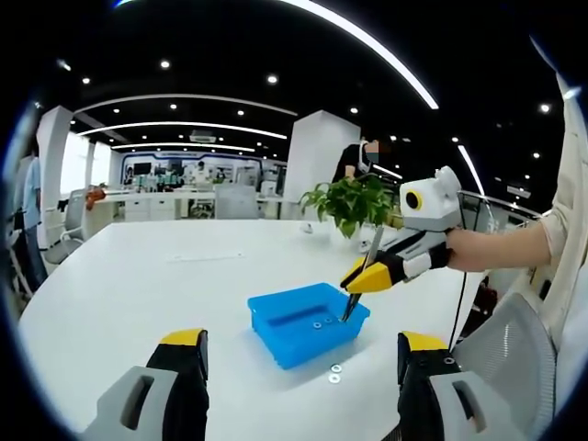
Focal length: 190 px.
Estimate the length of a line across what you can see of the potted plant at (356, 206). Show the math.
True size ~ 32.9 cm
Edge pixels: (317, 214), (392, 200)
Size in the image = sqrt((392 - 317)**2 + (214 - 200)**2) = 76 px
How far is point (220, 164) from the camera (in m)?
4.619
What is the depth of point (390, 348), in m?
0.270
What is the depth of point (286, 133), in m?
4.615
